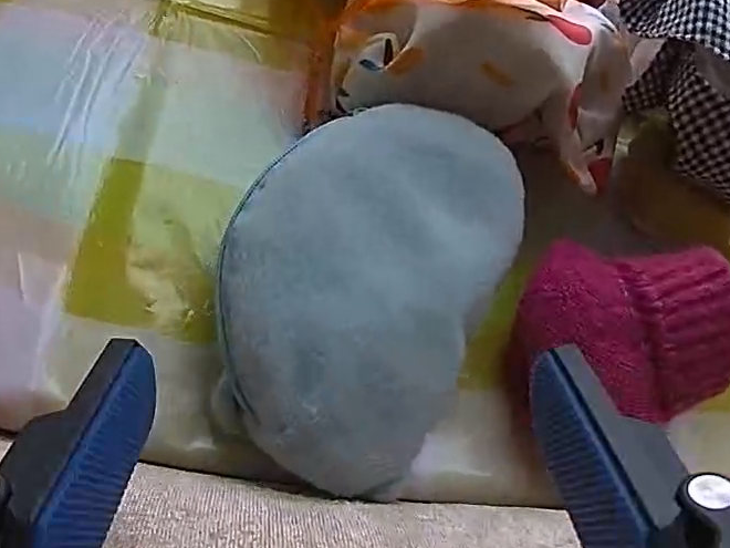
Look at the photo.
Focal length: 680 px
Teleop here, how wide is the light blue cloth @ x=366, y=250 so I can set the jaws, in inches?
2.8
Distance of the light blue cloth @ x=366, y=250 relative to the orange-print pouch @ x=502, y=61, in inches?
3.3
Which of these is closer to the viewer: the light blue cloth @ x=366, y=250 or the orange-print pouch @ x=502, y=61?
light blue cloth
